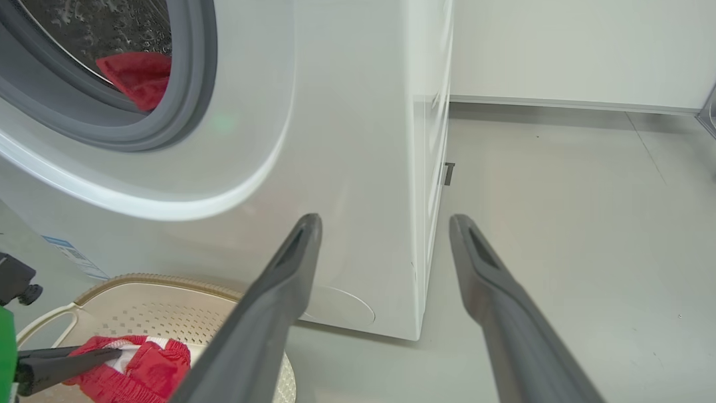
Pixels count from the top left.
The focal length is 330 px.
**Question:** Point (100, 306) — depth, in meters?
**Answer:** Approx. 0.395 meters

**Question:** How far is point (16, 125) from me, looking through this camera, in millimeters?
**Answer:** Approx. 339 millimeters

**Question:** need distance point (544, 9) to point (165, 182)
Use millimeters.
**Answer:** Approx. 719 millimeters

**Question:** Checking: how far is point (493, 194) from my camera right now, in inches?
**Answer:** Approx. 24.7 inches

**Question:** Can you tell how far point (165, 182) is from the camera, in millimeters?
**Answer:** Approx. 337 millimeters

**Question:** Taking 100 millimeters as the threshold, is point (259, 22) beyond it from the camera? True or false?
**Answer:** True

